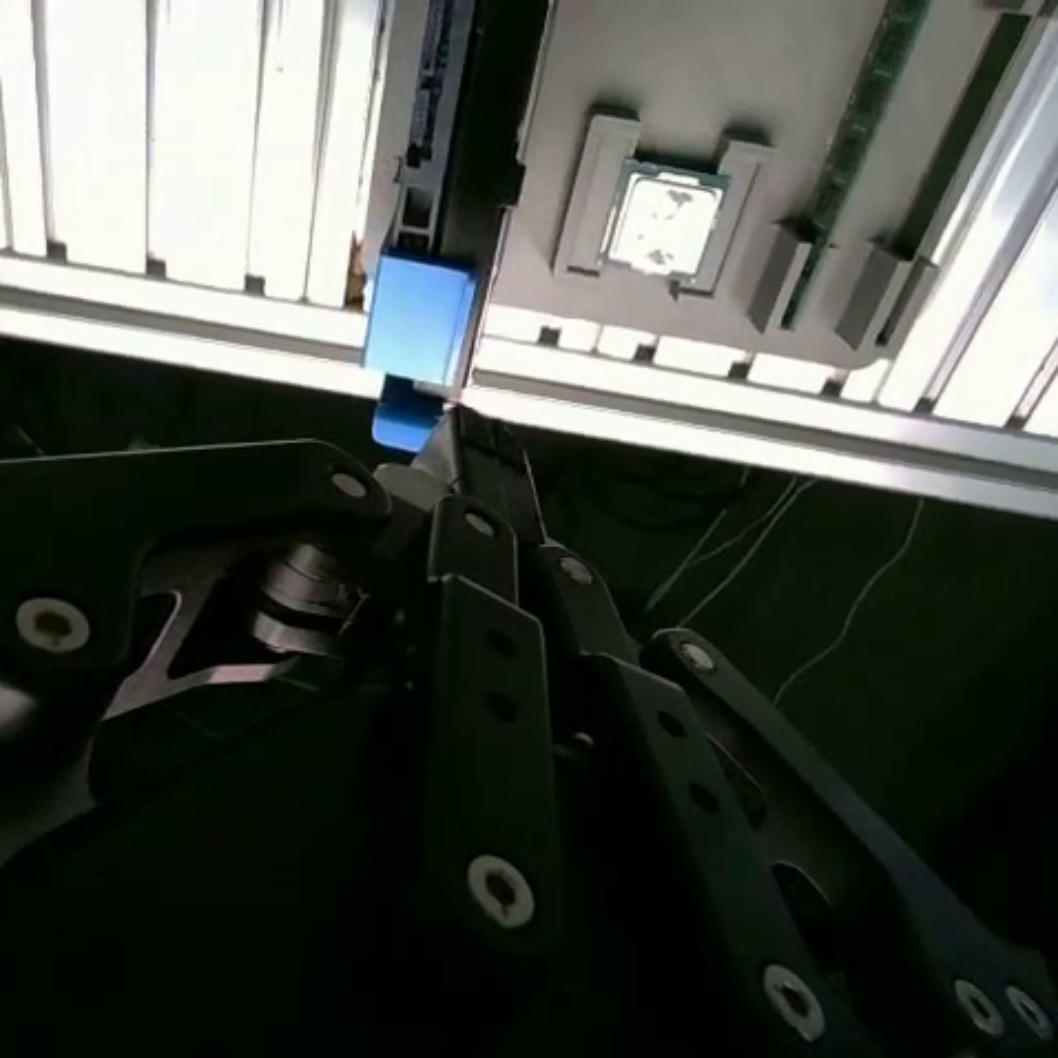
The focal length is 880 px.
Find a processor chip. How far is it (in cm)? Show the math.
Location: (665, 211)
Edges: (652, 272), (677, 171)
Size in the image = √((677 − 652)² + (272 − 171)²) = 104 px
Actual size ≈ 3.4 cm
Depth = focal length × actual size ÷ size in the image = 880 × 3.4 ÷ 104 = 28.8 cm
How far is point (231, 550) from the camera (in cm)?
10.0
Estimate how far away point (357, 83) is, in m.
0.305
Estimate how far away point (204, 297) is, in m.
0.352
